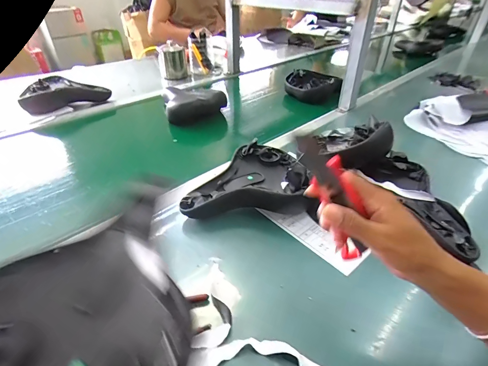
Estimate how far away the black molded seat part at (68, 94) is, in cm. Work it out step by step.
Opposite edges: (21, 107), (110, 89)
Real span ≈ 29.0 cm
Apparent span = sqrt((110 - 21)^2 + (107 - 89)^2) = 91 px
Focal length ≈ 290 px
Depth = focal length * real span / apparent span = 290 * 29.0 / 91 = 92.4 cm
